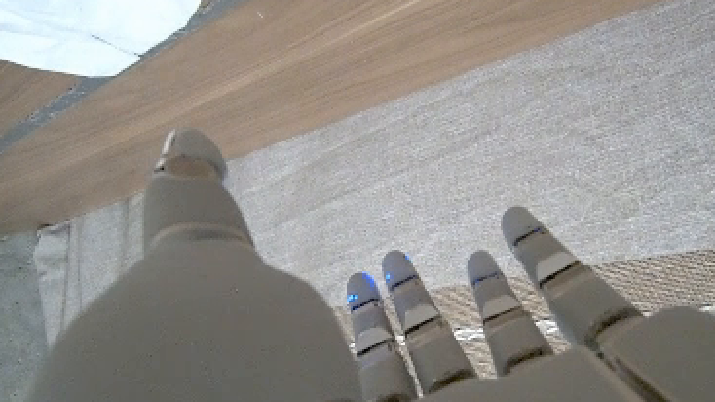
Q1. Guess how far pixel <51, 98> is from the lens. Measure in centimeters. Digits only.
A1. 42.3

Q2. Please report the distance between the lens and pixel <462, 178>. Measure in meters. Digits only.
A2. 0.496

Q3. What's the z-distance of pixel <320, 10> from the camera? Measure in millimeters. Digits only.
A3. 350

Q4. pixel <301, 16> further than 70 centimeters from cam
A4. no

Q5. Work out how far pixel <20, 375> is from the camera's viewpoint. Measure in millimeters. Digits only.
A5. 933

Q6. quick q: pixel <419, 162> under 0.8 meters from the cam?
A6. yes

